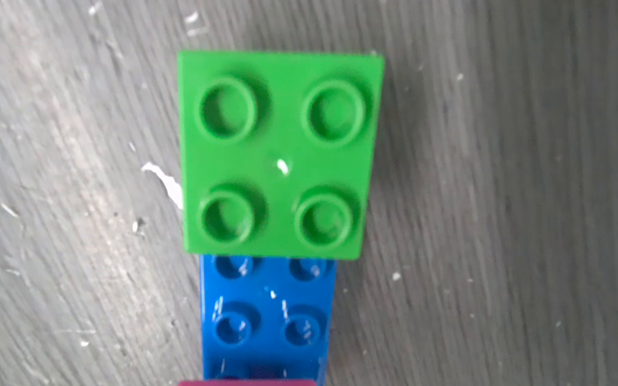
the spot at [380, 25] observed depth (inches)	4.1
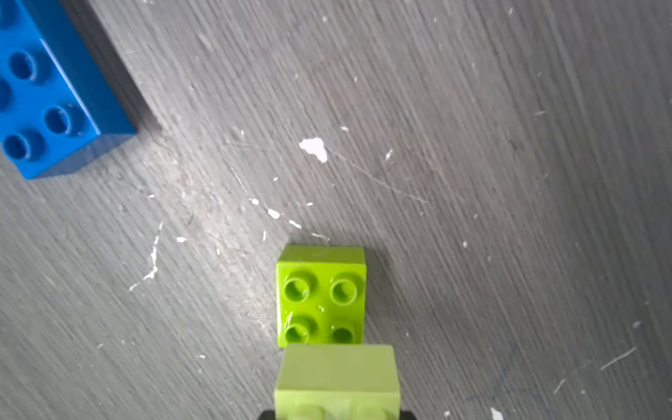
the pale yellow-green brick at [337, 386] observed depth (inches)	3.3
